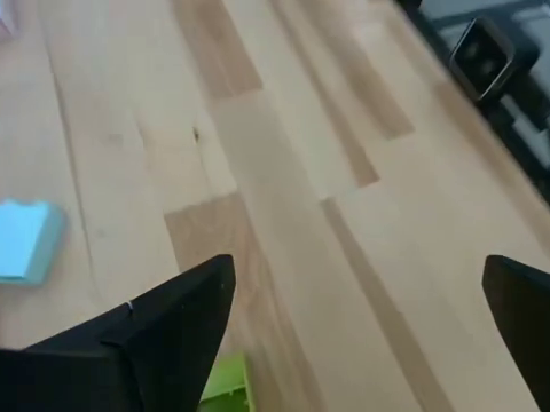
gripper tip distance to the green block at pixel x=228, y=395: 4.0 in.
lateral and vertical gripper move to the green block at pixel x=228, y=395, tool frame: Left: 2.2 in, down: 3.1 in.
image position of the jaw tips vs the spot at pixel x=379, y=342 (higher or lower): Higher.
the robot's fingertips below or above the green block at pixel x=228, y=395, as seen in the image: Above.
